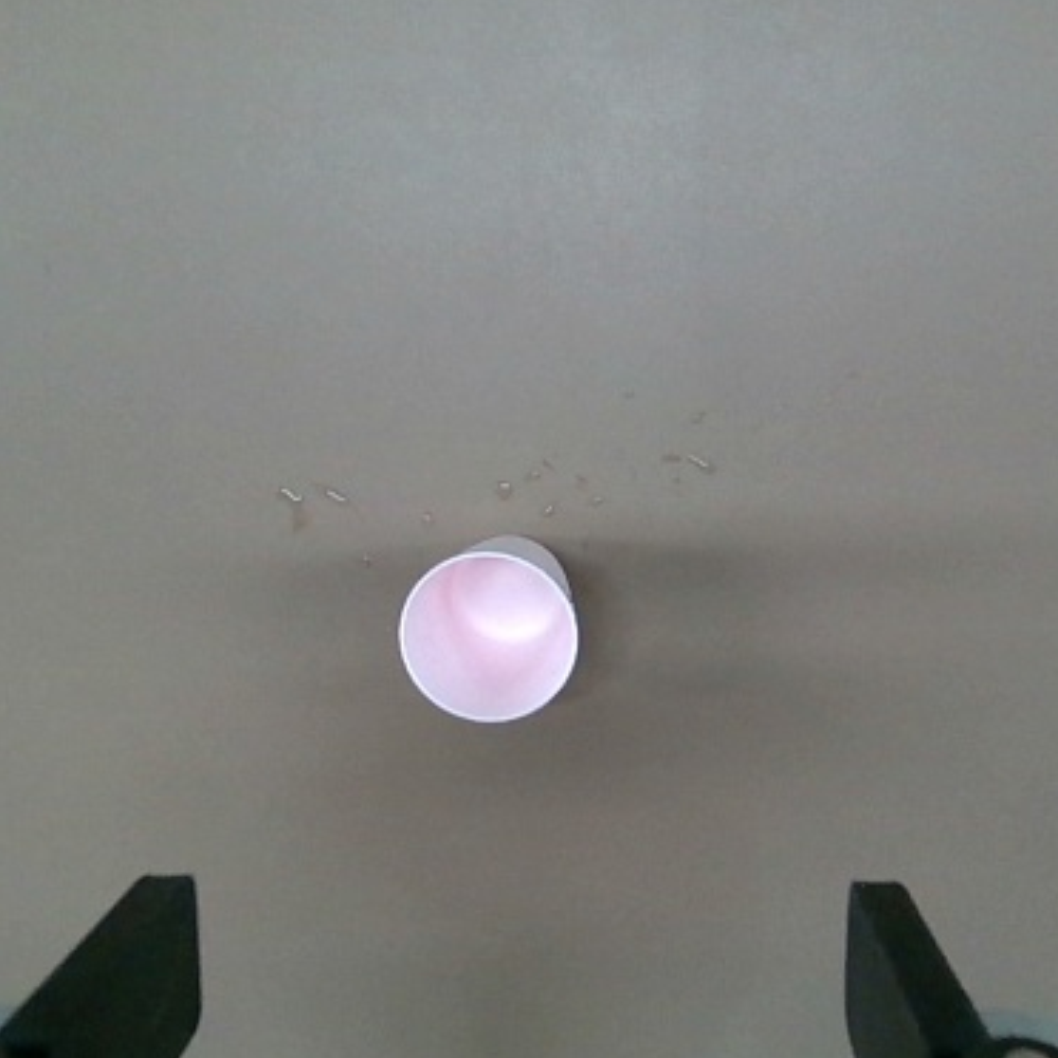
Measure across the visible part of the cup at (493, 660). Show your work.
Real span ~ 8.4 cm
Edges: (468, 550), (508, 722)
Span in the image = sqrt((508 - 468)**2 + (722 - 550)**2) = 177 px
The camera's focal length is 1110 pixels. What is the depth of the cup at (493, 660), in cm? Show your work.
Depth = focal length * real span / span in the image = 1110 * 8.4 / 177 = 52.7 cm
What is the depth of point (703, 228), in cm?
51.8
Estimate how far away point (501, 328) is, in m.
0.530
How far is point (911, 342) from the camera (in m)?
0.524
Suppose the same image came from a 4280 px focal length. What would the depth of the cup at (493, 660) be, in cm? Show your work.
Depth = focal length * real span / span in the image = 4280 * 8.4 / 177 = 203.1 cm
